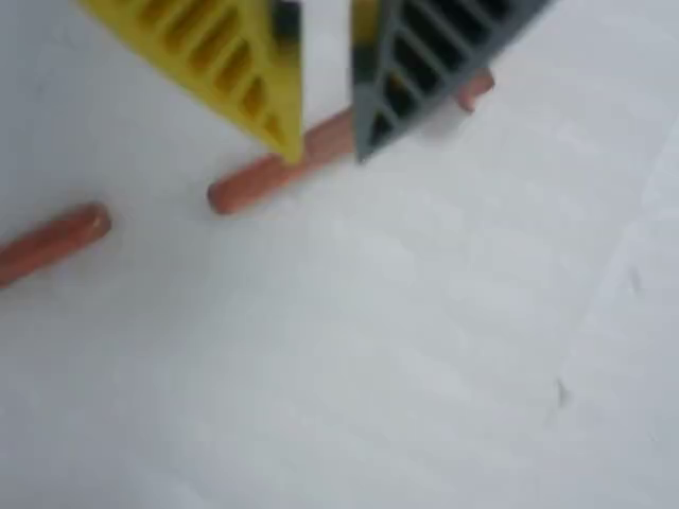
> Depth estimate for point (222, 459), please. In meters, please.
0.228m
> Depth estimate for the orange bolt @ (260, 180), please. In meters, please.
0.238m
> Depth estimate for point (590, 393), please. In meters, please.
0.239m
